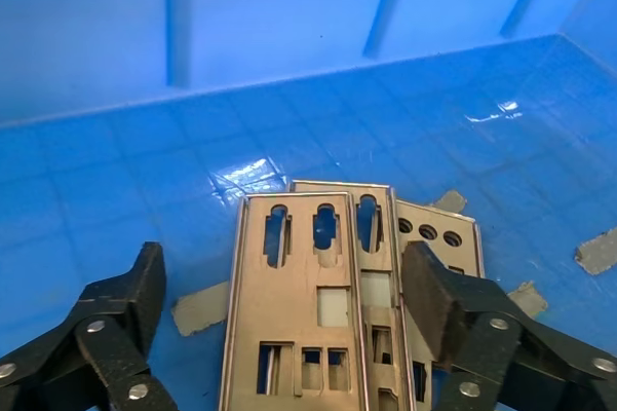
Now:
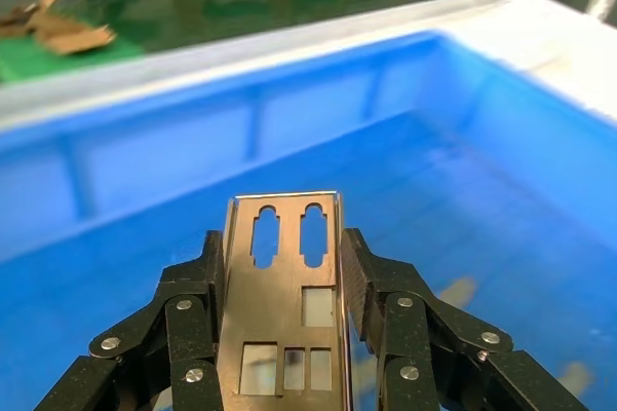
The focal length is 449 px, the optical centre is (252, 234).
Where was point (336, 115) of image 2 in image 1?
[472, 21]
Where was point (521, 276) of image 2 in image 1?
out of view
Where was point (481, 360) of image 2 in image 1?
on the gripper
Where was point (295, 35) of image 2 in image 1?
out of view
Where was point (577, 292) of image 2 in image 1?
out of view
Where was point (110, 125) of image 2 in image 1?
out of view
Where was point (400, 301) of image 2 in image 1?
on the gripper
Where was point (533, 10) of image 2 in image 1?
out of view
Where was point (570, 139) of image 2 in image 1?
out of view
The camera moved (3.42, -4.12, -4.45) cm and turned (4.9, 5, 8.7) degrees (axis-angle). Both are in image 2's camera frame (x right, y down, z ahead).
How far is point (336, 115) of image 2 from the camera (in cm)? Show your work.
In image 1: (472, 21)
Lens distortion: small
With the camera's turn undone = (472, 21) rotated by (-4.9, -5, -8.7) degrees = (389, 47)
Disparity in y = 47 - 115 = -68 px
Pixels from centre = 47 - 234 = -187 px
Depth = (focal length × move down - pixels from centre × move ahead) / disparity = (449 × (-4.12) - (-187) × (-4.45)) / (-68) = (-1849.88 - 832.15) / (-68) = -2682.03 / (-68) = 39.4 cm
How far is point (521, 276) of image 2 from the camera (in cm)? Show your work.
In image 1: out of view, so can't triangulate
Depth ≈ 30.2 cm
